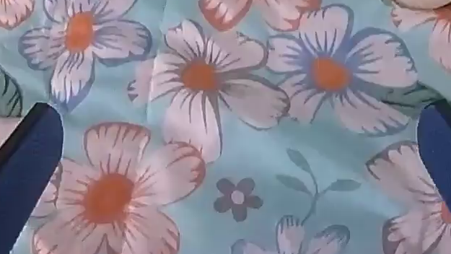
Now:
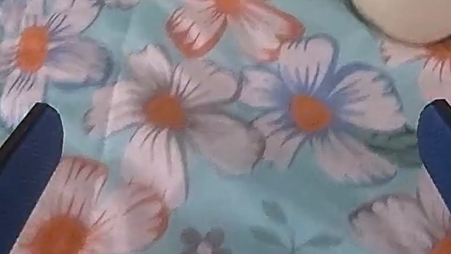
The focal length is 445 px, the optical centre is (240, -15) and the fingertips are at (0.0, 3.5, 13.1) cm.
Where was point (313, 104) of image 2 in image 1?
[332, 66]
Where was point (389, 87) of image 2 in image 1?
[401, 49]
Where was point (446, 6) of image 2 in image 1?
out of view
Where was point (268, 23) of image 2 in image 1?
out of view
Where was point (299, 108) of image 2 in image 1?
[320, 70]
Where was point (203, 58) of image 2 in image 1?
[232, 30]
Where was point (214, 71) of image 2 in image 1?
[243, 41]
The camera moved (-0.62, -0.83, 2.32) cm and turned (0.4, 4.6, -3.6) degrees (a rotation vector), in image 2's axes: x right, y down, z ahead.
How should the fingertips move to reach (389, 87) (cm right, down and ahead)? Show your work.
Match in image 1: (401, 49)
Lens distortion: noticeable, but triangulation still works here
With the camera's turn undone = (401, 49) rotated by (-0.4, -4.6, 3.6) degrees = (358, 59)
Shift in x = 358 − 389 = -31 px
Pixels from centre = 358 − 240 = 118 px
Depth = (focal length × move right − pixels from centre × move ahead) / shift = (445 × (-0.62) − 118 × 2.32) / (-31) = (-275.9 − 273.76) / (-31) = -549.66 / (-31) = 17.7 cm
Right of the camera ≈ 6.3 cm
Down from the camera ≈ 4.3 cm
Offset = (right, down, depth) − fingertips = (6.3, 4.3, 17.7) − (0.0, 3.5, 13.1) = (6.3, 0.8, 4.6) cm
Would the fingertips close on that exact spot? no
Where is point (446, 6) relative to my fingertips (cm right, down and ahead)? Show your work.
Match in image 1: out of view, so can't triangulate
Estimated depth ≈ 18.7 cm
Right of the camera ≈ 9.4 cm
Down from the camera ≈ 0.9 cm
Offset = (right, down, depth) − fingertips = (9.4, 0.9, 18.7) − (0.0, 3.5, 13.1) = (9.4, -2.6, 5.6) cm
Would the fingertips close on that exact spot? no
